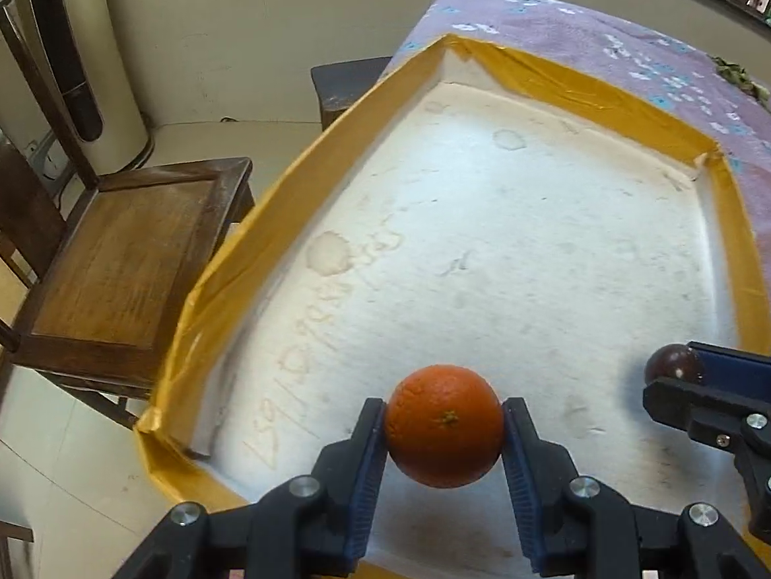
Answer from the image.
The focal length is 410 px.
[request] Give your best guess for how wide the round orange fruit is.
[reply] 1.3 in
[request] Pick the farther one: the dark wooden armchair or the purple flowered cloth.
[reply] the dark wooden armchair
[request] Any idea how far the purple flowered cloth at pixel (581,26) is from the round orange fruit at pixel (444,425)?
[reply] 20.9 in
